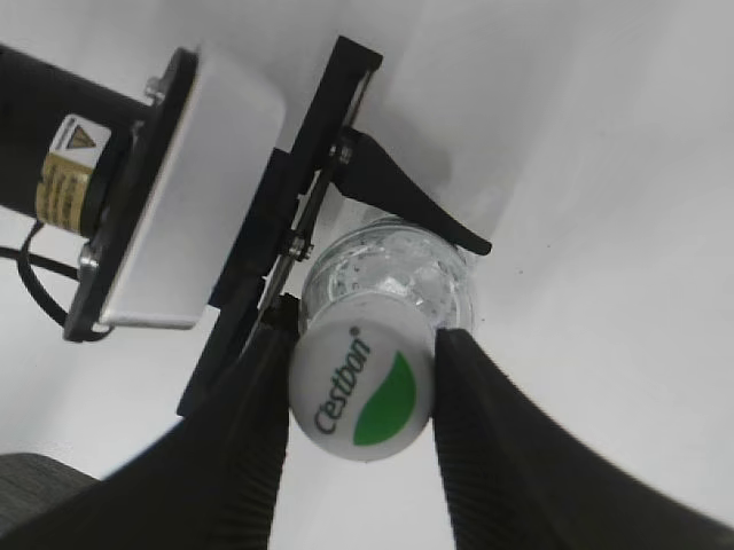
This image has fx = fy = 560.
the white cap_width: 1.1 inches.
distance from camera to the bottle at (348,363): 4.3 inches.
real distance the white cap at (360,384) to the bottle at (348,363): 0.2 inches.
